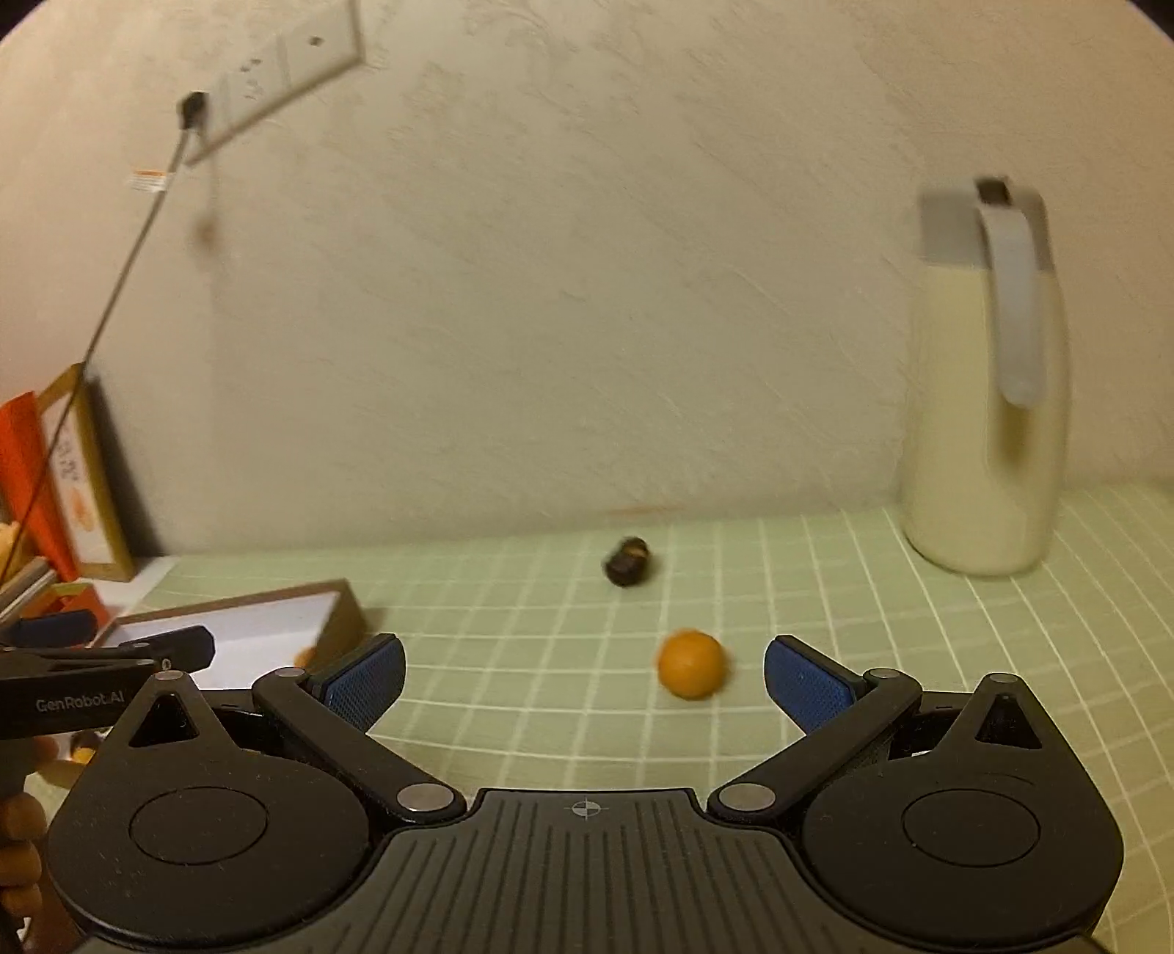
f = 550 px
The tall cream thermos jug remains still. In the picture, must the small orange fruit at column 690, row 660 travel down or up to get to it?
Up

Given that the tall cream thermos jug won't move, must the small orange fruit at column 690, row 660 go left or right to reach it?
Right

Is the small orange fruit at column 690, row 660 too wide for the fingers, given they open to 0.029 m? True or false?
True

